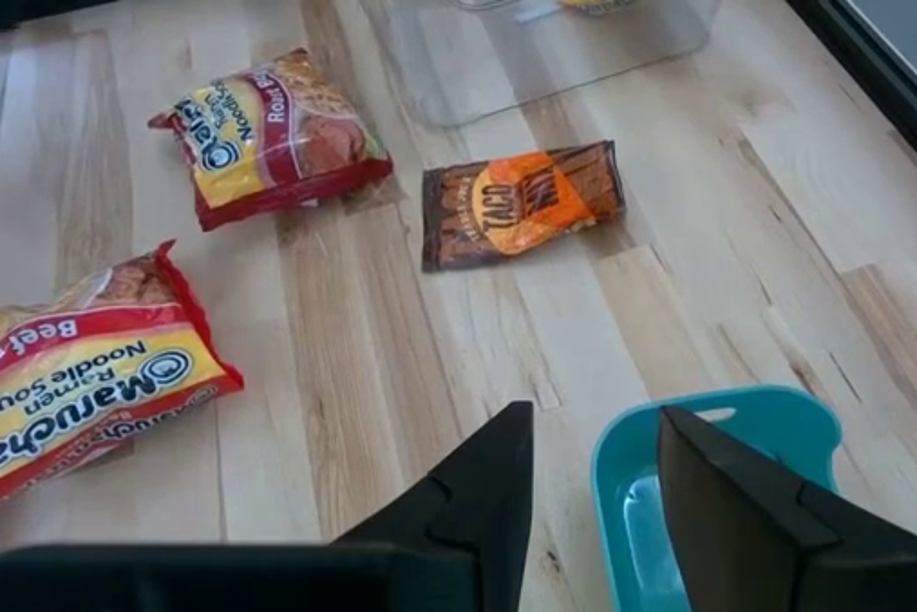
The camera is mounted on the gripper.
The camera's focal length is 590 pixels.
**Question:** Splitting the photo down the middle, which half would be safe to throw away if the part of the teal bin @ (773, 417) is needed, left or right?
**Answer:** left

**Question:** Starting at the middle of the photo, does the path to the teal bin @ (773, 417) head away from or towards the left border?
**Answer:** away from

